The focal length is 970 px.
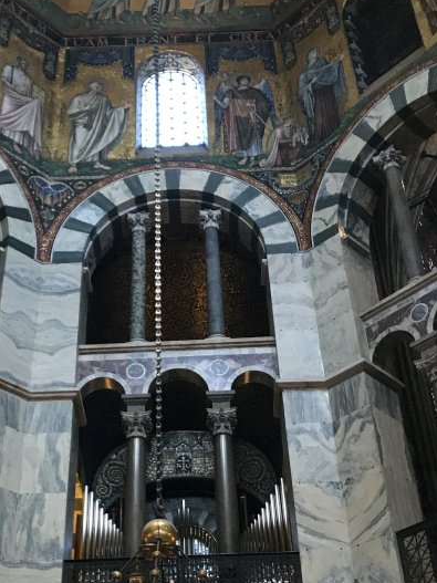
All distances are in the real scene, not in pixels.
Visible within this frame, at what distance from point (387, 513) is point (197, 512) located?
167 inches

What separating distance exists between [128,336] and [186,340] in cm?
92

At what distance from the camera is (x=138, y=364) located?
1198cm

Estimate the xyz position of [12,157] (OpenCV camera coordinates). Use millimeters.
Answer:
(-2925, -1900, 13691)

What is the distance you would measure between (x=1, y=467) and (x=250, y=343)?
348 cm

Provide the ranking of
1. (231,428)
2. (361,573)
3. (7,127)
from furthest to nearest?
(7,127), (231,428), (361,573)

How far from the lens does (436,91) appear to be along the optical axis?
42.3 ft

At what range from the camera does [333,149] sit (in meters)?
13.6

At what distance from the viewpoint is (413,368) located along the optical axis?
13.8m

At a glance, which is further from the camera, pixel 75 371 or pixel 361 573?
pixel 75 371

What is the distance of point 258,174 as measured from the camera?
14089mm

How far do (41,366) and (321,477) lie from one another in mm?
3661

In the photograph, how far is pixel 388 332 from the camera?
11.5m

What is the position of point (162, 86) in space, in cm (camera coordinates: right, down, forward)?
(-91, -327, 1557)

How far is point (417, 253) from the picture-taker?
12.1m

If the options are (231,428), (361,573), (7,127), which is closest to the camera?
(361,573)

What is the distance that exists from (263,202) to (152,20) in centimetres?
435

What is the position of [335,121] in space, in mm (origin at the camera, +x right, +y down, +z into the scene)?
(1679, -2443, 14067)

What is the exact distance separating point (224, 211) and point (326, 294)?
7.78ft

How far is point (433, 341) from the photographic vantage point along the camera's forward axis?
11130 millimetres

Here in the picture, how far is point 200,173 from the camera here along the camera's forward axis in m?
14.1

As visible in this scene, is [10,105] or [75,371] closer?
[75,371]

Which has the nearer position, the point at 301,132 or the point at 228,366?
the point at 228,366
